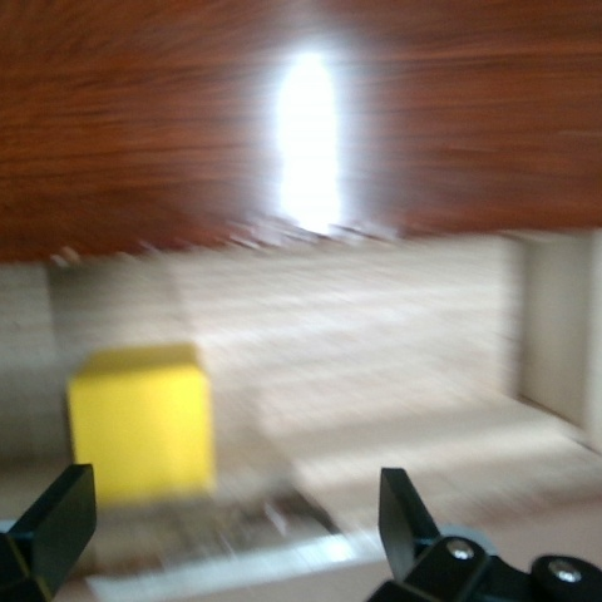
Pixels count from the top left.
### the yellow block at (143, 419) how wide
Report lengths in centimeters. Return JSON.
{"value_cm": 5.8}

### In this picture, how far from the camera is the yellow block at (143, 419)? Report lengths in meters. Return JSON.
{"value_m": 0.203}

